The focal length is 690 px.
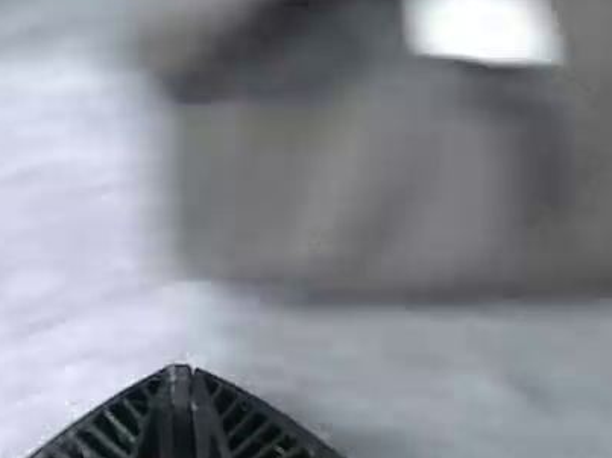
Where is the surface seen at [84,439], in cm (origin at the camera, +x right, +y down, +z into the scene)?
(-3.4, 3.2, 10.1)

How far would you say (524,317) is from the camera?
137 mm

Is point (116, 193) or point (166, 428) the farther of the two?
point (116, 193)

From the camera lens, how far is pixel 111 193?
15.3 cm

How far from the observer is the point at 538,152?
5.55 inches

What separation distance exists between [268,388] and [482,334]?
44mm

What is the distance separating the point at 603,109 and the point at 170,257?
0.090 meters

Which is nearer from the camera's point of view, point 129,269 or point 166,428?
point 166,428

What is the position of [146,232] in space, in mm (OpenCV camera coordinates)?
(-35, 1, 151)

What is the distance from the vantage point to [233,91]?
0.498 feet

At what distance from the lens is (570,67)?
0.466ft

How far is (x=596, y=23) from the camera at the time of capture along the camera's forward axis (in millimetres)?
142

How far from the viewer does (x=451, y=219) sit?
5.57 inches

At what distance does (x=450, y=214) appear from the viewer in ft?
0.465

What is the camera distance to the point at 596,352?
13.5cm

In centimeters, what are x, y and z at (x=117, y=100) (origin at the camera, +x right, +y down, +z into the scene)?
(-4.3, -2.9, 15.6)

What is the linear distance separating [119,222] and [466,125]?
7.6 cm

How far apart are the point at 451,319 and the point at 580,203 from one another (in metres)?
0.032

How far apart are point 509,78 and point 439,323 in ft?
0.164
